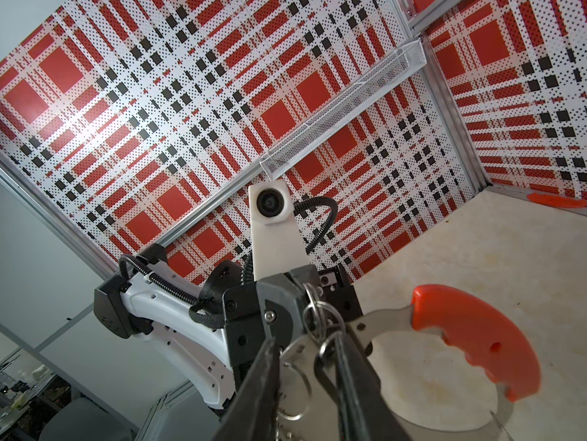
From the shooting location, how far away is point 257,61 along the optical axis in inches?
24.87

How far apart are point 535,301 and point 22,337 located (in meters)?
1.379

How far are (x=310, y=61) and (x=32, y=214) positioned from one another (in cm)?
82.6

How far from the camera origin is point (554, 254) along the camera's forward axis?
425 mm

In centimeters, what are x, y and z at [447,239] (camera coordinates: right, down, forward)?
(40.4, 4.5, 62.5)

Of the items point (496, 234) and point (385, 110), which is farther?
point (385, 110)

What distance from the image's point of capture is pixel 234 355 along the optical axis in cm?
18.0

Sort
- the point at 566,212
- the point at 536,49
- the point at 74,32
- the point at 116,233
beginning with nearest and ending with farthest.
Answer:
1. the point at 536,49
2. the point at 566,212
3. the point at 74,32
4. the point at 116,233

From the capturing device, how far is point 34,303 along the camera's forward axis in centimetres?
81.8

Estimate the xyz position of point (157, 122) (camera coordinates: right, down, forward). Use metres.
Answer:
(-0.356, -0.242, 0.663)

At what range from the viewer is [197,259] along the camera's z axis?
773 mm

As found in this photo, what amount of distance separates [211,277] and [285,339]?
6.10 inches

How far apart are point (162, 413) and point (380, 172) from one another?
40.54 inches

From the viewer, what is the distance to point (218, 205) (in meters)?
0.713

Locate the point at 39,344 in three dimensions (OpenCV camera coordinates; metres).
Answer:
(-0.836, 0.381, 0.867)

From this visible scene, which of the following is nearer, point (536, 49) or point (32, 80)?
point (536, 49)

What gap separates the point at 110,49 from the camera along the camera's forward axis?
0.613m

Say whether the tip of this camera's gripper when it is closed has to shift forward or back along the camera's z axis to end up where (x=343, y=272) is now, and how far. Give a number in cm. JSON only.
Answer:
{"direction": "forward", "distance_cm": 11.6}

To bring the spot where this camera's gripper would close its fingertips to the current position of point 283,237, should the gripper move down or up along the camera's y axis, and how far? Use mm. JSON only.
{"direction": "up", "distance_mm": 35}

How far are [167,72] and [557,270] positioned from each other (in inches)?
36.02

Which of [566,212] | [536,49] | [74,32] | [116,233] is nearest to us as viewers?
[536,49]

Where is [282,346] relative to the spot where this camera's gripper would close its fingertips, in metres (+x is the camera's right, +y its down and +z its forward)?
(-0.011, 0.030, 0.071)

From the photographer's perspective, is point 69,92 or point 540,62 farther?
point 69,92

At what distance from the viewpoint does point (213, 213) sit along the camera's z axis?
28.90 inches

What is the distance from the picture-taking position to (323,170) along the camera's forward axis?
0.714 metres

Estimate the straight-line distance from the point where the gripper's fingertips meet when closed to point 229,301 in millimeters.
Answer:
106

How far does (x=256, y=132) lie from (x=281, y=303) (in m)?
0.606
